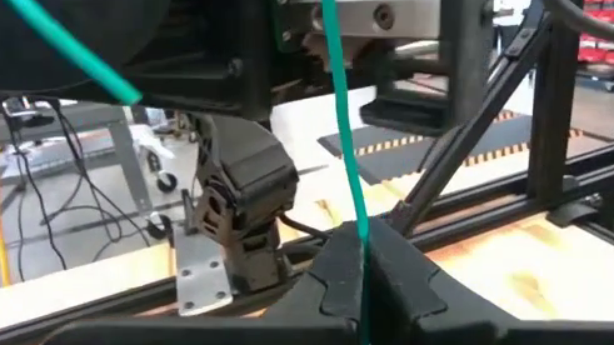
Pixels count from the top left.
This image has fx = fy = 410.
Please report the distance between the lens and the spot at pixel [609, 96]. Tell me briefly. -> Depth: 115.2 inches.
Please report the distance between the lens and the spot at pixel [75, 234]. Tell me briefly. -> Depth: 87.9 inches.
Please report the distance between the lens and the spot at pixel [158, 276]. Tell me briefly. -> Depth: 19.1 inches.
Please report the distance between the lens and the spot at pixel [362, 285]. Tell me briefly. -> Depth: 2.8 inches.
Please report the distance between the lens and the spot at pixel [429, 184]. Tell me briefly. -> Depth: 16.7 inches.
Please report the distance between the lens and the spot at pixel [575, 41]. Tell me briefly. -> Depth: 16.1 inches.
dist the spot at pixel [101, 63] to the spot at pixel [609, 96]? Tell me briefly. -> Roughly 146.0 inches in a straight line.
